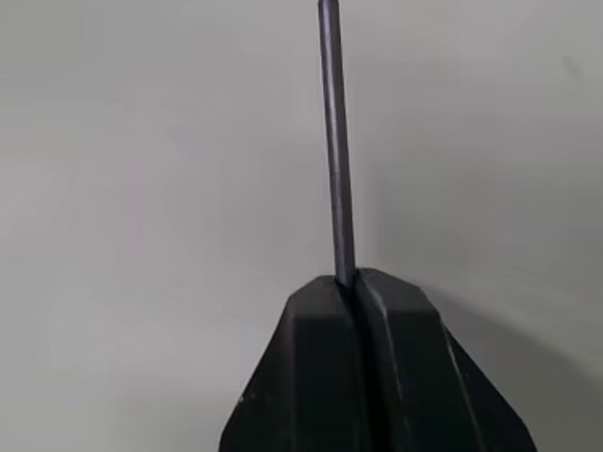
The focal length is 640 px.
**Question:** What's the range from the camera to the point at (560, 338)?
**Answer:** The depth is 0.107 metres.

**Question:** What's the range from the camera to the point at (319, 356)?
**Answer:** The depth is 0.069 metres.

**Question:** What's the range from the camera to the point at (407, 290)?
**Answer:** The depth is 0.082 metres.

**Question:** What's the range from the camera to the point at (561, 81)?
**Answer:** The depth is 0.119 metres.

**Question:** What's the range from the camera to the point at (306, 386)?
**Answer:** The depth is 0.066 metres.

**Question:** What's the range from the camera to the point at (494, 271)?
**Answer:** The depth is 0.111 metres.

